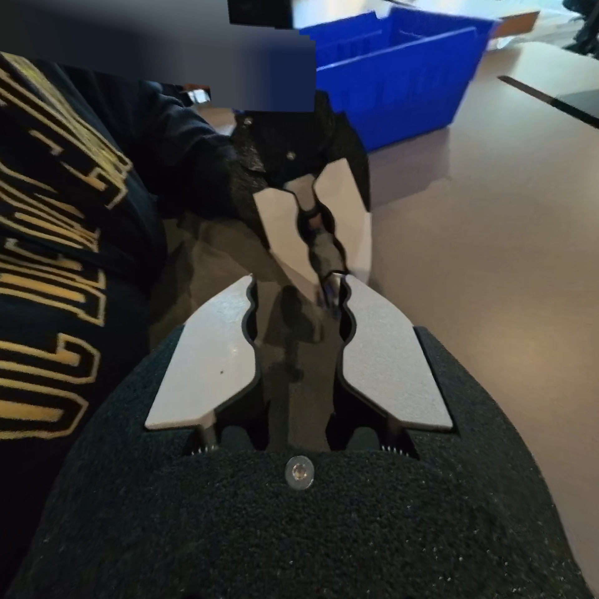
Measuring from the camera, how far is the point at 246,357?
0.08 m

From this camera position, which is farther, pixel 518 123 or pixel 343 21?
pixel 343 21

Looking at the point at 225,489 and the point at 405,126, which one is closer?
the point at 225,489

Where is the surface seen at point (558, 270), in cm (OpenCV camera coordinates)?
(21.4, -2.4, 20.8)

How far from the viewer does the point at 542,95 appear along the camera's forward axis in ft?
1.30

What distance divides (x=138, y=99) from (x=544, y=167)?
45.9 cm

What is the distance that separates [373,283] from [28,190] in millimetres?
240

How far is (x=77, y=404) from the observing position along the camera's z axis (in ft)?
0.40

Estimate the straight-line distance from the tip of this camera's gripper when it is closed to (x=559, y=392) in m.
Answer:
0.18

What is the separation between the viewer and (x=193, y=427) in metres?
0.06

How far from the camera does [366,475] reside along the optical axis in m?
0.05

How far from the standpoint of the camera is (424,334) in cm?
8.7

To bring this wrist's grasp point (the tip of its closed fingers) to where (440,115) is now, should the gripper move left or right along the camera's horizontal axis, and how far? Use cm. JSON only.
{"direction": "right", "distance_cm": 19.4}

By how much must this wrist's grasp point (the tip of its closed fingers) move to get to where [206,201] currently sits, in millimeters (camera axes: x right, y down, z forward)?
(-109, -105, 154)

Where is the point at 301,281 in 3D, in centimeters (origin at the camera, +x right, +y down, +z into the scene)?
(0.2, -1.2, 16.8)

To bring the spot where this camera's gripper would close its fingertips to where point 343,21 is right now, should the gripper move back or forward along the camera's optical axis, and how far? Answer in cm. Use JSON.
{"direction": "forward", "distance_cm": 23.5}

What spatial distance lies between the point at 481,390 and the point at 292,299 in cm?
16.5

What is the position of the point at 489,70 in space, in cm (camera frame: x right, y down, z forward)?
(35.8, -43.4, 47.5)

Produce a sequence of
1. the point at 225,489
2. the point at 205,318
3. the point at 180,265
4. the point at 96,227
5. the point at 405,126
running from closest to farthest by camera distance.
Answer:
the point at 225,489, the point at 205,318, the point at 96,227, the point at 180,265, the point at 405,126

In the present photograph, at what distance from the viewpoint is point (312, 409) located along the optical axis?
0.551 feet

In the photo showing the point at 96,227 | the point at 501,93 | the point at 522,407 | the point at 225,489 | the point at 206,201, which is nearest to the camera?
the point at 225,489

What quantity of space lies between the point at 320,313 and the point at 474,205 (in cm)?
20.7

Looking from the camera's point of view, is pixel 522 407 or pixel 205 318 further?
pixel 522 407

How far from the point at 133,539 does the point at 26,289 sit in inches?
5.29

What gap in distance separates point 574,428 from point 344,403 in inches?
6.72

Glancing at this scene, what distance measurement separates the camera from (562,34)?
270.5 centimetres

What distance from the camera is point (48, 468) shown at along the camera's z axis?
11.4cm
